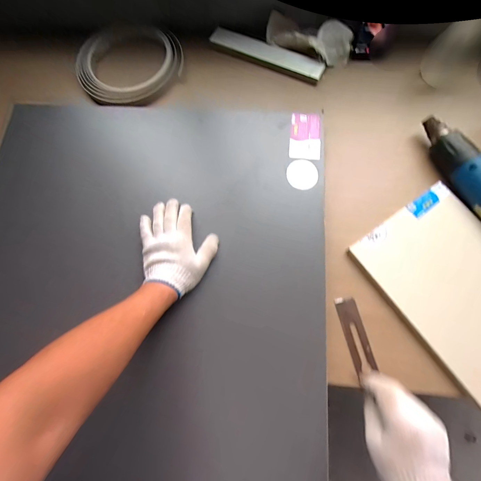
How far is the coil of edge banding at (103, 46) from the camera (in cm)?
67.7
